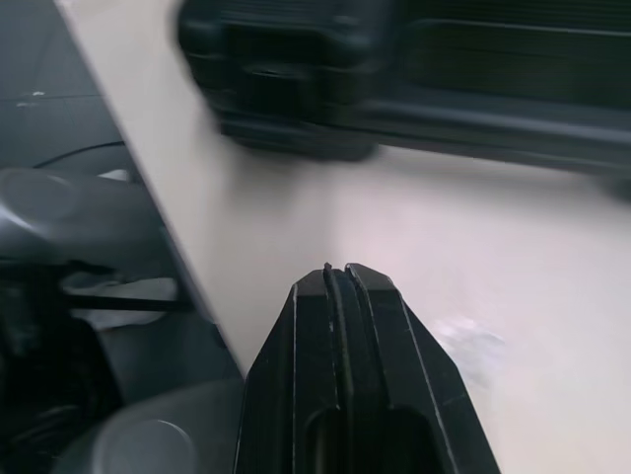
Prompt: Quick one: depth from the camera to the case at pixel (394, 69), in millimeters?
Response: Approx. 124 millimeters

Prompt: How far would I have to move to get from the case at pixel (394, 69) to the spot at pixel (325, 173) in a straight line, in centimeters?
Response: Approx. 4.1 centimeters

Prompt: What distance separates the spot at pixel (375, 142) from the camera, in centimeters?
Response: Approx. 13.4 centimeters

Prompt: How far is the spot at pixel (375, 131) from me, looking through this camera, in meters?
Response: Approx. 0.129 meters

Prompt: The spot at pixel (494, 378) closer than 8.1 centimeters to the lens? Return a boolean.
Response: False

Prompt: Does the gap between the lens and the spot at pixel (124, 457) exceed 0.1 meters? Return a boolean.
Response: True

